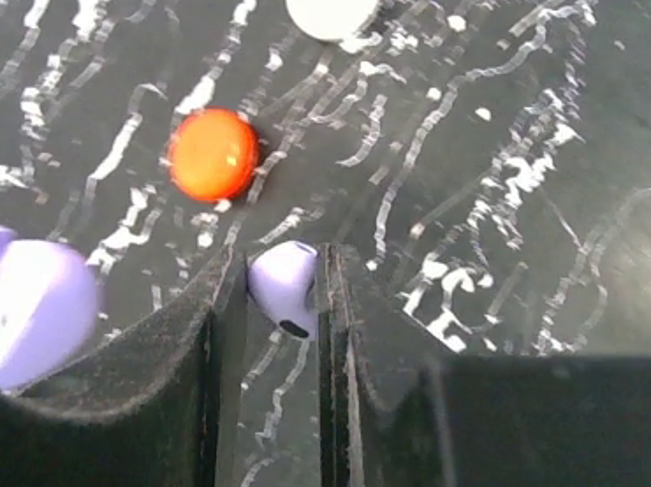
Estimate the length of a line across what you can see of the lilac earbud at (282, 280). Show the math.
Physical size: about 1.8 cm
Edges: (282, 243), (282, 327)
Size in pixels = 327 - 243 = 84 px
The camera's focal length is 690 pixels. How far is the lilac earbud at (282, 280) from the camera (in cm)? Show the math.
Distance from the camera = focal length * physical size / size in pixels = 690 * 1.8 / 84 = 14.8 cm
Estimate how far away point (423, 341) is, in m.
0.089
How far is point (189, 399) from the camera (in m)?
0.065
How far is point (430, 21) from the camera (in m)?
0.338
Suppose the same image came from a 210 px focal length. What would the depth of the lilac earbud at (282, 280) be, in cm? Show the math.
Distance from the camera = focal length * physical size / size in pixels = 210 * 1.8 / 84 = 4.5 cm
